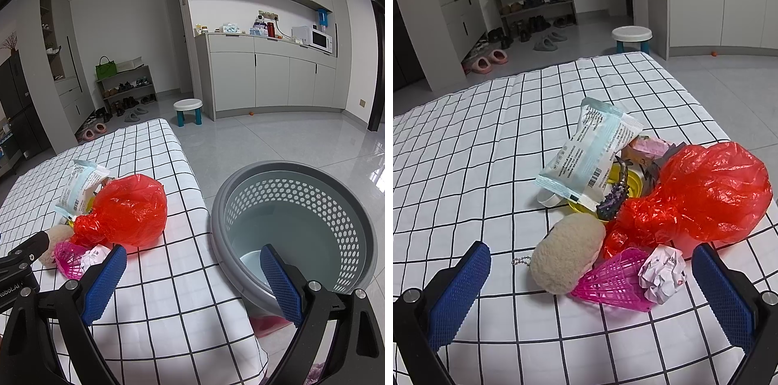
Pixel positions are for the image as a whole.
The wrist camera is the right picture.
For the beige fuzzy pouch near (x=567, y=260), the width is 4.2 centimeters.
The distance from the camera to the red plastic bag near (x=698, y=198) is 18.6 centimeters.
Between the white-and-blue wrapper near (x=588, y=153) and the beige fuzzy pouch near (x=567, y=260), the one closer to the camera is the beige fuzzy pouch.
